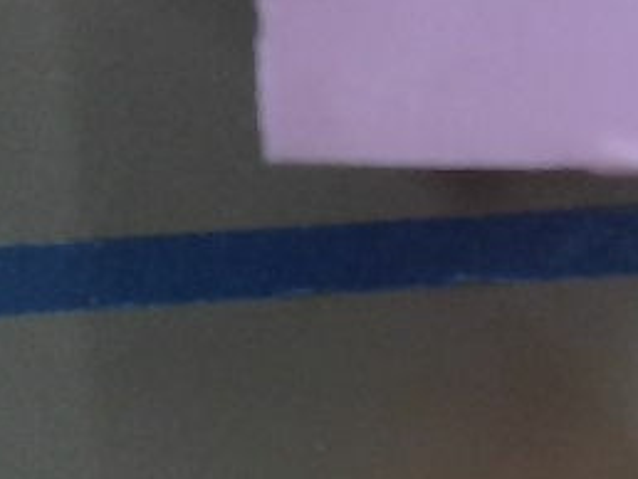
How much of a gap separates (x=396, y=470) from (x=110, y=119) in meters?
0.061

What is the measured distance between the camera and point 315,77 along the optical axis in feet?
0.308

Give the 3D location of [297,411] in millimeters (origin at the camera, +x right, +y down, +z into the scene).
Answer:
(-3, 24, 161)

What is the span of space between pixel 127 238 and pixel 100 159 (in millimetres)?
11

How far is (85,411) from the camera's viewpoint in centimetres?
16.4

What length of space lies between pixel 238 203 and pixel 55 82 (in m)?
0.028

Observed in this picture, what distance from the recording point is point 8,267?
6.37 inches

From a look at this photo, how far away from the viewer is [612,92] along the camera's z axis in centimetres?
9.2

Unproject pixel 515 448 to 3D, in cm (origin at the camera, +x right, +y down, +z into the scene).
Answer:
(2.7, 2.9, 15.9)

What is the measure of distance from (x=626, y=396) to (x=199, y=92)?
2.81 inches

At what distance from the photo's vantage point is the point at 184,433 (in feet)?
0.536

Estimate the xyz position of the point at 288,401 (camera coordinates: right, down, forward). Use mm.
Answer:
(-4, 22, 161)

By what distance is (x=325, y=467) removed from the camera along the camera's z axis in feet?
0.533

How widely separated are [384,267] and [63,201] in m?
0.043

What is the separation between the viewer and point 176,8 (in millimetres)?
154

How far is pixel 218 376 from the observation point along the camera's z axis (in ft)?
0.530

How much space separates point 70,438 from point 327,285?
42mm

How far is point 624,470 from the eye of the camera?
0.519ft
